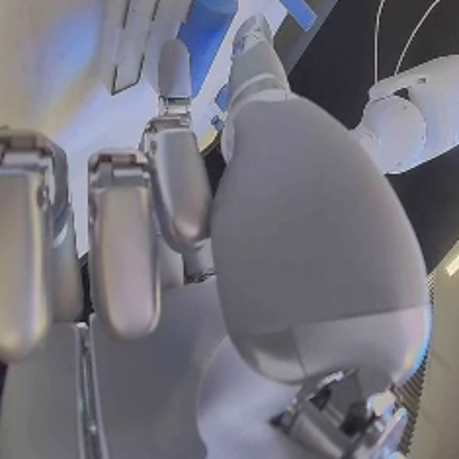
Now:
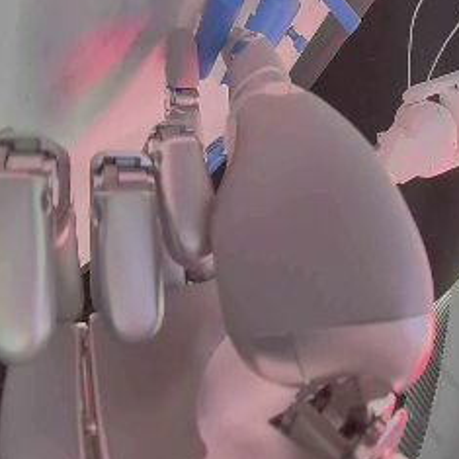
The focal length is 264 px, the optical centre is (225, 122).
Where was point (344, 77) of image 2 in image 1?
[312, 73]
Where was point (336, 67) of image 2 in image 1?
[304, 63]
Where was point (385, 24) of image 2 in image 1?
[352, 18]
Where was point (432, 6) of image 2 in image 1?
out of view
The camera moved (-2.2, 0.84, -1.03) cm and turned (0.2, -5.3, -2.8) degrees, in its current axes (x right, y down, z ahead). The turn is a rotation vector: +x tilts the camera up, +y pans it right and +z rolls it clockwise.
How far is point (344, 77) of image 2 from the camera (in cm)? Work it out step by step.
In image 1: (312, 73)
Lens distortion: too large to triangulate
Depth by eye ≈ 70.0 cm
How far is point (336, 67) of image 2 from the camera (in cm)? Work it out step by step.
In image 1: (304, 63)
Lens distortion: too large to triangulate
Depth by eye ≈ 70.5 cm
